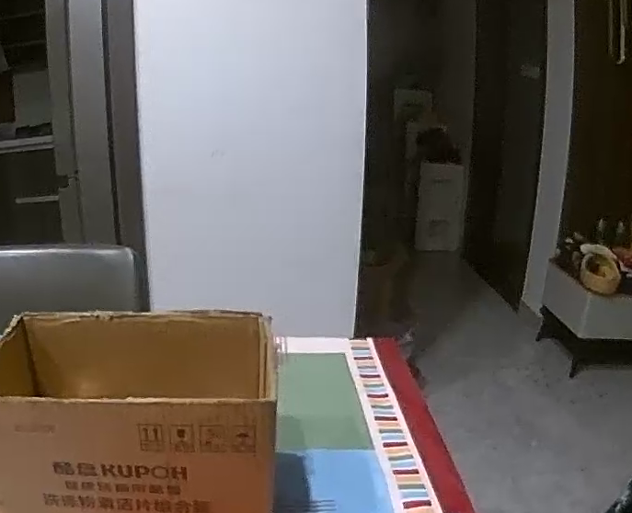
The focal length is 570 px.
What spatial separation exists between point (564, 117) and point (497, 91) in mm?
903

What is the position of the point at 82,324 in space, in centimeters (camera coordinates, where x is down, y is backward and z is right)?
(5.9, -48.2, -21.1)

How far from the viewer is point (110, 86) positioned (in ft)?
4.54

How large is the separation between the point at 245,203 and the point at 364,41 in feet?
1.79

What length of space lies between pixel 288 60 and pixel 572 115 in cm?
151.6

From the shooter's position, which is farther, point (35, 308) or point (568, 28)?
point (568, 28)

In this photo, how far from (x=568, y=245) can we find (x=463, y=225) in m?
1.35

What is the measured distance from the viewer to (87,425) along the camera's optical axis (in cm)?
35.6

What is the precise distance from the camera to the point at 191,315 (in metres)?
0.50

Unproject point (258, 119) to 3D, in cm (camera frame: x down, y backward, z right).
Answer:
(-36.3, -145.7, -13.9)

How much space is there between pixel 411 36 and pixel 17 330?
380.6 centimetres

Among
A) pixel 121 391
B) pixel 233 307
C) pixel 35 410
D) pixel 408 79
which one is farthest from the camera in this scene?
pixel 408 79

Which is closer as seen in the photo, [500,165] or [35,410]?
[35,410]

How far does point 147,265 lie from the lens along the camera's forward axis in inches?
60.71

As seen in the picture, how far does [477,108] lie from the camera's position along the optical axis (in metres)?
3.39

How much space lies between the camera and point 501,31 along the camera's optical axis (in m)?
3.08

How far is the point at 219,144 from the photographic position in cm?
146.6

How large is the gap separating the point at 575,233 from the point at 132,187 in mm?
1976

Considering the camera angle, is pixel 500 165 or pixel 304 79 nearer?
pixel 304 79

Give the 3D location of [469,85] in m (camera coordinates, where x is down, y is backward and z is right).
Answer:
(-1.148, -3.556, 1.034)

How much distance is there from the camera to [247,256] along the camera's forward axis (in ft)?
5.15

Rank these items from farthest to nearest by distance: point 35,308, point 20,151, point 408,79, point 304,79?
point 408,79, point 20,151, point 304,79, point 35,308

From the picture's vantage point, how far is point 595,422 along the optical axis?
6.351ft
